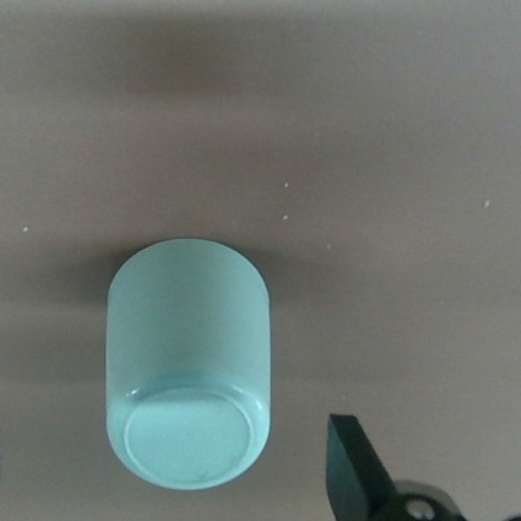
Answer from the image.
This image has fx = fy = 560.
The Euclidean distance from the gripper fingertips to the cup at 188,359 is 1.1 inches.
